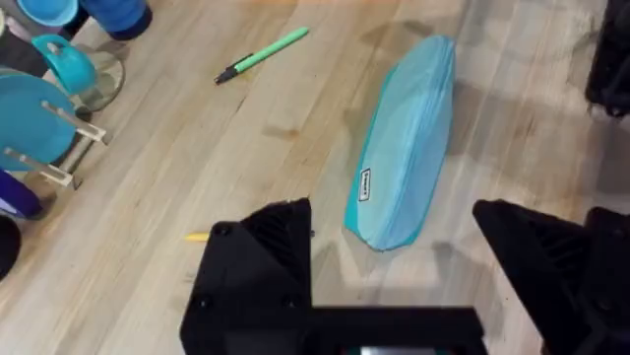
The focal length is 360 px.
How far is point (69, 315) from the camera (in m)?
0.398
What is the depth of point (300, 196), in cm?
40.9
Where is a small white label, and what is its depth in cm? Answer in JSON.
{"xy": [366, 174], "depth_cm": 35.5}
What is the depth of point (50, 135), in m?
0.445
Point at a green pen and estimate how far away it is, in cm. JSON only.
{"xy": [254, 58], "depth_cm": 48.1}
